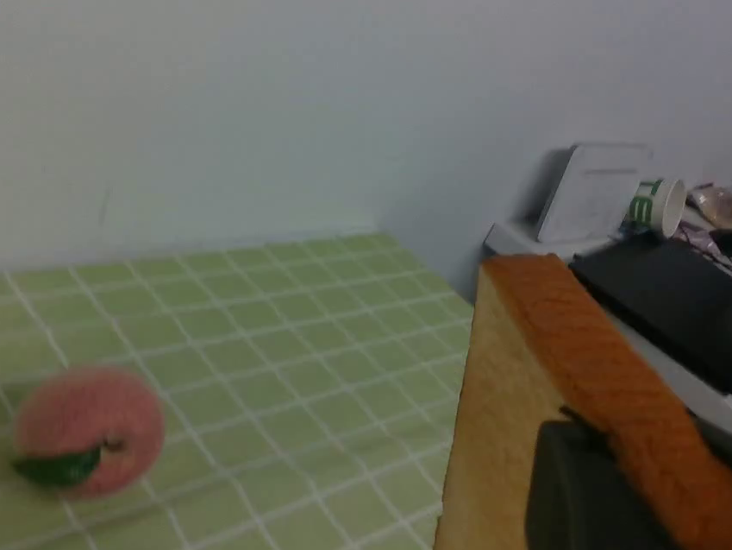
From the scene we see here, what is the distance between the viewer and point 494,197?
39.82 inches

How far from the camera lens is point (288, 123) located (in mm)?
705

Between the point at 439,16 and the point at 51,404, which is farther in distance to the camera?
the point at 439,16

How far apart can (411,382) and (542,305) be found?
0.589 meters

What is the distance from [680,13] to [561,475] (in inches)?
42.10

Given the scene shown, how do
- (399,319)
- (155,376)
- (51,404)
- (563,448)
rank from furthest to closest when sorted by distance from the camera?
(399,319) > (155,376) > (51,404) > (563,448)

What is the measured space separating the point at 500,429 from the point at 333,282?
2.197ft

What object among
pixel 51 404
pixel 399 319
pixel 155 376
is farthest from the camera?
pixel 399 319

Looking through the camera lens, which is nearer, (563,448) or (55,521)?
(563,448)

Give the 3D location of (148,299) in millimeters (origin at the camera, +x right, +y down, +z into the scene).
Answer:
(-186, 21, 656)

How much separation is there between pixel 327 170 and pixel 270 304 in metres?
0.150

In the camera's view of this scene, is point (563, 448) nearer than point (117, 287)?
Yes

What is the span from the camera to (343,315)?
76.7cm

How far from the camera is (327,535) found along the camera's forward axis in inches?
20.56

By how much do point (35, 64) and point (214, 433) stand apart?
0.282 meters

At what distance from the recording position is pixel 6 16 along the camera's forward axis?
478 mm

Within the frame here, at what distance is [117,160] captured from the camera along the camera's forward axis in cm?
60.4

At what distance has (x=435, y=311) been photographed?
0.850 m

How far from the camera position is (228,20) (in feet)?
1.959

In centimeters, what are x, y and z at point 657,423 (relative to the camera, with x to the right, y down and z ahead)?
(4.0, 2.0, 11.0)

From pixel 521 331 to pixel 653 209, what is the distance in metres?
1.169

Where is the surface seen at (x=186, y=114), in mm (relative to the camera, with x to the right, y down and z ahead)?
(-145, -130, 622)

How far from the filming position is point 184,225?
2.278 feet
